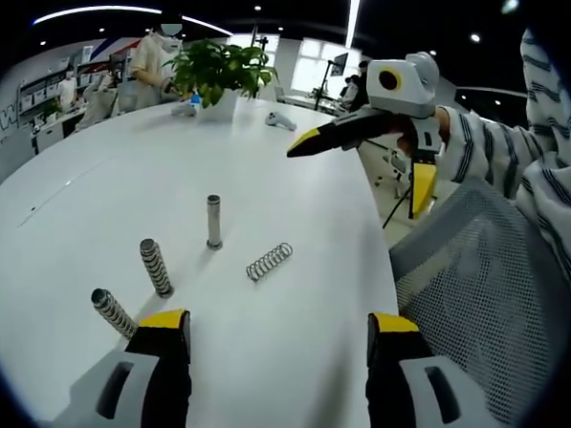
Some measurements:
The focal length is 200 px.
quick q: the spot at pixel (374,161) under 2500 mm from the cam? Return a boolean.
False
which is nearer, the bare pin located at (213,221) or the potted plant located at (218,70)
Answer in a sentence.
Comparing how far the bare pin located at (213,221) and the potted plant located at (218,70) are from the camera, the nearer is the bare pin.
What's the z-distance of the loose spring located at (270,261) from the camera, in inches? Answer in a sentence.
The depth of the loose spring located at (270,261) is 7.8 in.
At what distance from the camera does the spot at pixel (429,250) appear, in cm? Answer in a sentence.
Along the camera's viewing axis, the spot at pixel (429,250) is 21.0 cm out.
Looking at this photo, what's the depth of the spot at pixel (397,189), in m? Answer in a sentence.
Along the camera's viewing axis, the spot at pixel (397,189) is 2.521 m out.
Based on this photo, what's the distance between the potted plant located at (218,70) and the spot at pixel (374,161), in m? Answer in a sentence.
The distance of the potted plant located at (218,70) from the spot at pixel (374,161) is about 3.729 m.
